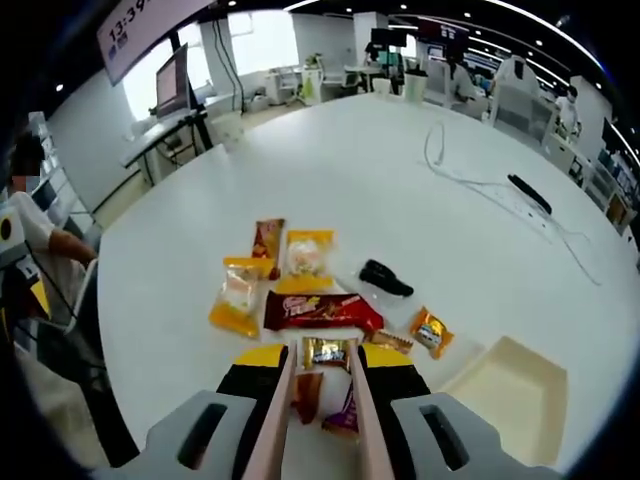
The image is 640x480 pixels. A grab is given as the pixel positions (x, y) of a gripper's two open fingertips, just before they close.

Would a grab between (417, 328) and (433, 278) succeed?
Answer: No

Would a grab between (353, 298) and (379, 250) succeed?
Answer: No

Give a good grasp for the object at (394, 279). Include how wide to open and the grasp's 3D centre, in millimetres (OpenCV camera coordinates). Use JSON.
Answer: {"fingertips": [[373, 297], [391, 264]], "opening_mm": 40, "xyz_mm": [54, 30, 186]}

